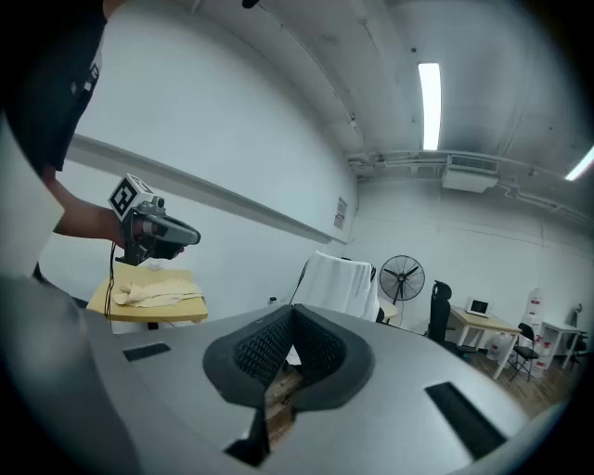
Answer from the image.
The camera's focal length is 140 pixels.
How distant is point (324,230) from point (344,157) (m)? Leave out the unit.

1.53

Please report how much more distance separates the camera from point (324,230) than from point (261,265). [m] Leave out the unit.

0.62

Can you tell how much farther the camera is from point (329,141) than from point (238,252) (m)? Leave out the unit.

0.65

Work out how far point (359,175) is from the camera's viewpoint. [m] Leave out the unit.

2.97

